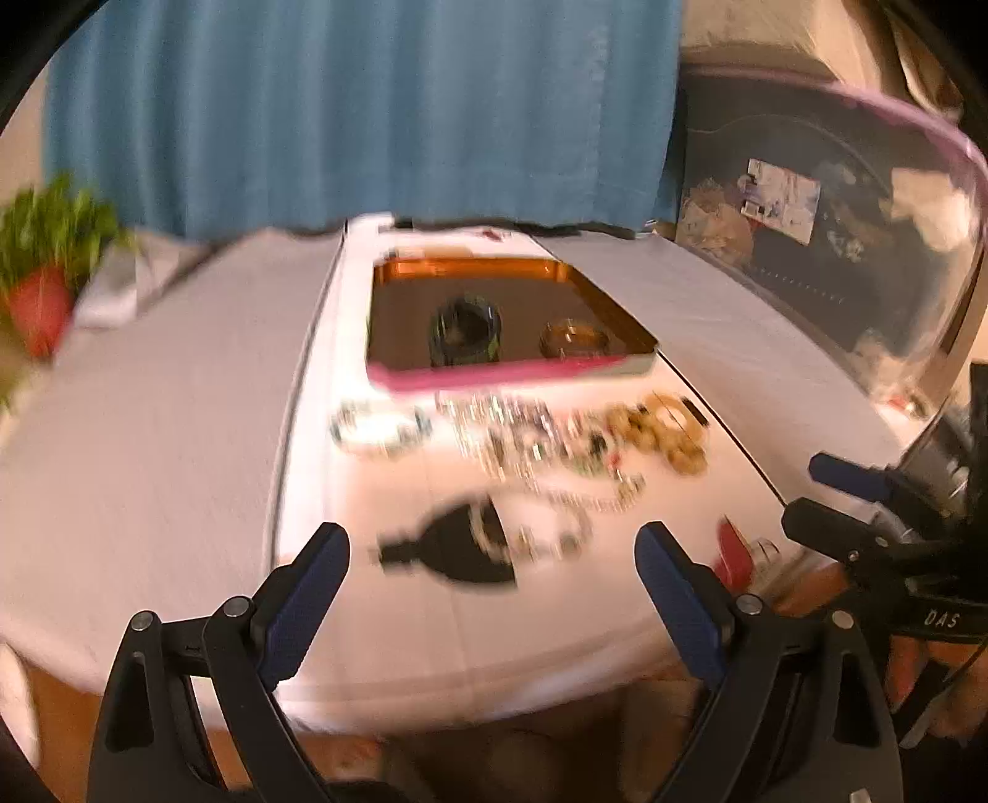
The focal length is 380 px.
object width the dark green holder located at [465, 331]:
5.6 cm
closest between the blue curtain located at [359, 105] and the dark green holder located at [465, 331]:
the dark green holder
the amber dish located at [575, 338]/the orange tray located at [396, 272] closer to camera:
the amber dish
